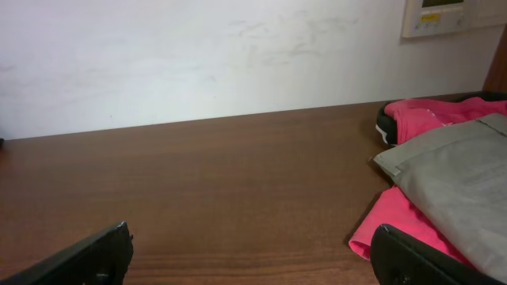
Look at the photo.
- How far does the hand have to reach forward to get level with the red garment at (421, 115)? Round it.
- 13 in or so.
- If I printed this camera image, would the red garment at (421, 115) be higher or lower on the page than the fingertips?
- The red garment at (421, 115) is higher in the camera image.
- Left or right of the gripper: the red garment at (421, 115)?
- For the red garment at (421, 115), it's right.
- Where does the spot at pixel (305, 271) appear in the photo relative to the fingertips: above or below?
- The spot at pixel (305, 271) appears below the fingertips in the photo.
